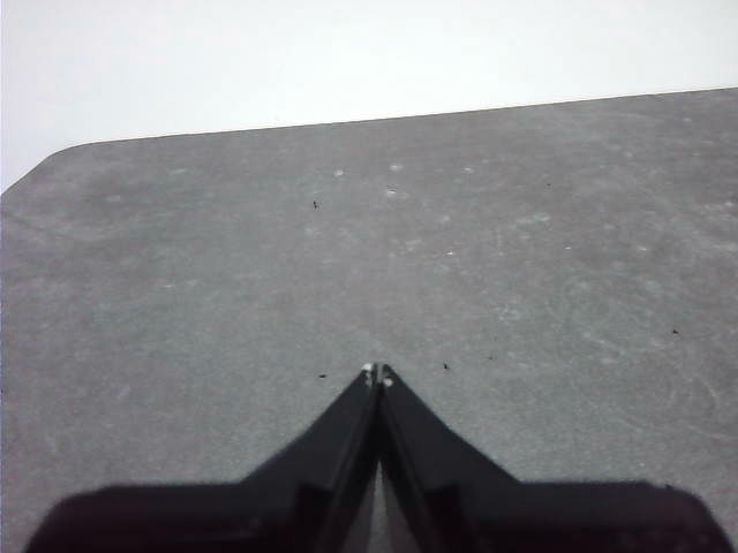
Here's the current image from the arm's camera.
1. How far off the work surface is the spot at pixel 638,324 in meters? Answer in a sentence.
It's 0.000 m up.
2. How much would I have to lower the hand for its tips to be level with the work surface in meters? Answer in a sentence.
I'd estimate 0.122 m.
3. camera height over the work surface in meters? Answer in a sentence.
The camera is at 0.216 m.
